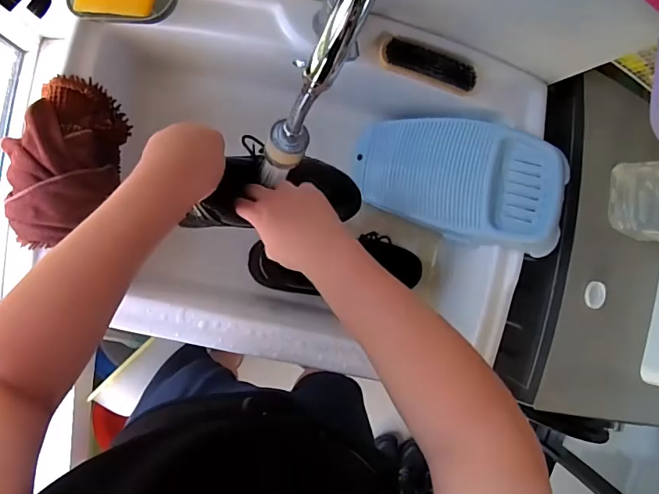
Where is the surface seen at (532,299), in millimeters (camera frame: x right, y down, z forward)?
(342, 74, 750)

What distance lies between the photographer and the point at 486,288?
69.5 centimetres

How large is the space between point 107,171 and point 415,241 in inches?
20.50

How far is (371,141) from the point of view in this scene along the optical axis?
0.786 metres

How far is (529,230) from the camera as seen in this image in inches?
26.40

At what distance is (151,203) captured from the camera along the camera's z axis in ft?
1.297

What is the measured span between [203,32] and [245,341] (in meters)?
0.418

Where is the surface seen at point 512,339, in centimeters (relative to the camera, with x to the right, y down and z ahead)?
(32.2, 14.4, 77.9)

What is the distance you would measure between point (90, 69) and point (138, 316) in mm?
351

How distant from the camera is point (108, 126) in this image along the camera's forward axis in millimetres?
589

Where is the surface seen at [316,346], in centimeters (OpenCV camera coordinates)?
(-1.6, 13.5, 65.1)

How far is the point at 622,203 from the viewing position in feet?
2.067

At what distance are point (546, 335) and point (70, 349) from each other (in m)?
0.656

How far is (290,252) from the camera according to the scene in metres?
0.506

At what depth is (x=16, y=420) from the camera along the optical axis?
11.41 inches

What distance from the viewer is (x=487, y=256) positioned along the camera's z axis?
28.10 inches

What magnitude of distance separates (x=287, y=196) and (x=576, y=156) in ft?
1.545
